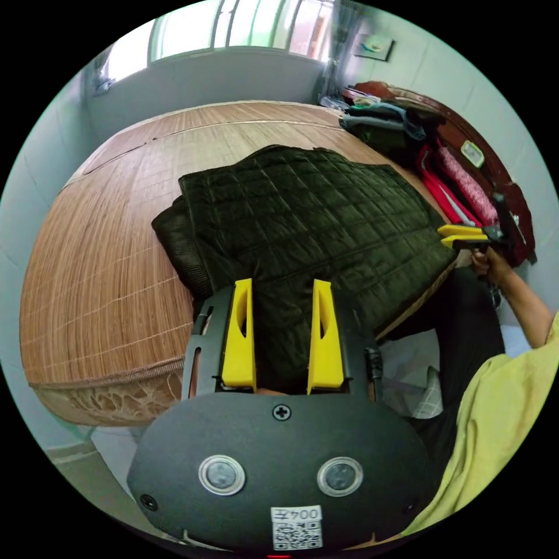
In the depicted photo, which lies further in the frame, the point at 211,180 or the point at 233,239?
the point at 211,180

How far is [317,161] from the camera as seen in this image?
311 millimetres

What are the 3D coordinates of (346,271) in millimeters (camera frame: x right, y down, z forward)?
(78, -16, 185)

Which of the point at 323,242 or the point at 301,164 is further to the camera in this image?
the point at 301,164

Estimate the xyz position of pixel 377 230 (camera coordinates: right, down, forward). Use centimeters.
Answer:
(15.7, -8.7, 23.2)

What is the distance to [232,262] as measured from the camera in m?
0.169

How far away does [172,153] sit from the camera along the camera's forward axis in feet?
1.100

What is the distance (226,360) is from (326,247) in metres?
0.175

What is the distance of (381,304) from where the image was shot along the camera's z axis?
0.172 meters

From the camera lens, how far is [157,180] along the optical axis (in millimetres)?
279

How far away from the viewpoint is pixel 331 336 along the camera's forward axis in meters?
0.080

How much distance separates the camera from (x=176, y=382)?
15.2 cm

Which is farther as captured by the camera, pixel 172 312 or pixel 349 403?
pixel 172 312

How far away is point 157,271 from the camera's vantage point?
19.7 cm

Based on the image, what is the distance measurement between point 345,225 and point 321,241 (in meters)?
0.060

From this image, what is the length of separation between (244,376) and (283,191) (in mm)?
268

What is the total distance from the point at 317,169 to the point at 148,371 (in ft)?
1.477

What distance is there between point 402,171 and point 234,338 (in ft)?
3.220

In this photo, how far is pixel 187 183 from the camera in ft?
0.753

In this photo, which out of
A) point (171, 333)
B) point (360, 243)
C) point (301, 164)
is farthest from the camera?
point (301, 164)

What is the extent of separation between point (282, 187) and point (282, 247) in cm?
13.6

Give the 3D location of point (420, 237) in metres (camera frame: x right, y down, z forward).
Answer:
(0.289, -0.098, 0.258)

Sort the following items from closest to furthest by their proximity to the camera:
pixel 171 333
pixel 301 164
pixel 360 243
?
pixel 171 333, pixel 360 243, pixel 301 164
